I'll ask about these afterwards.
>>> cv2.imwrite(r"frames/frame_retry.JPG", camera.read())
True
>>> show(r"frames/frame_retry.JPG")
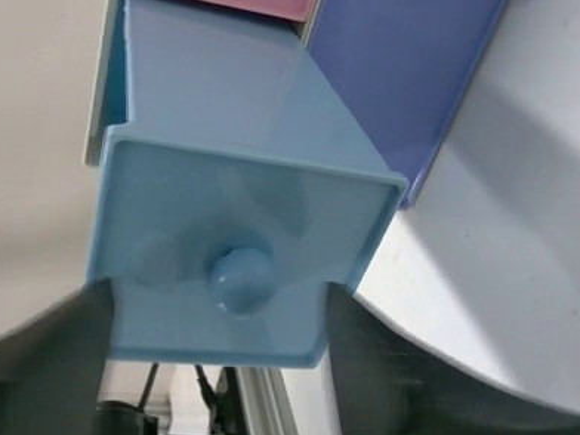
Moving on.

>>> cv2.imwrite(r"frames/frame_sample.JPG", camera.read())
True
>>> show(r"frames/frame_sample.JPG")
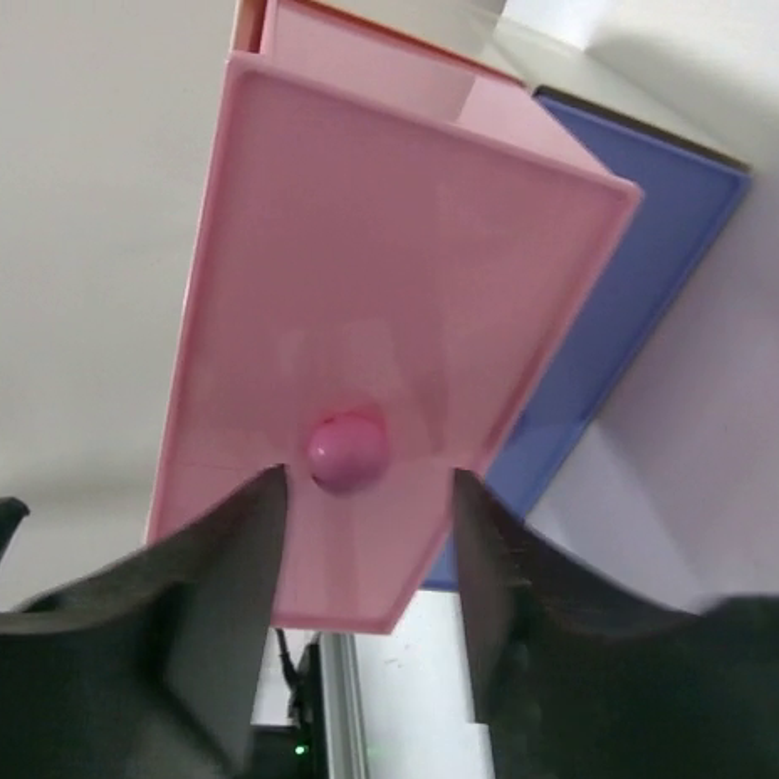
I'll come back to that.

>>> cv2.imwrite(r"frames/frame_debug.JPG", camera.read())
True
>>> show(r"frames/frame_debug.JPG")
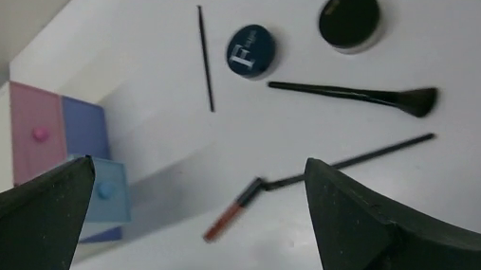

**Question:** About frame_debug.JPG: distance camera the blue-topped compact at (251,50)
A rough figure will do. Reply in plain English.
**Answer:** The camera's distance to the blue-topped compact at (251,50) comes out to 17 inches.

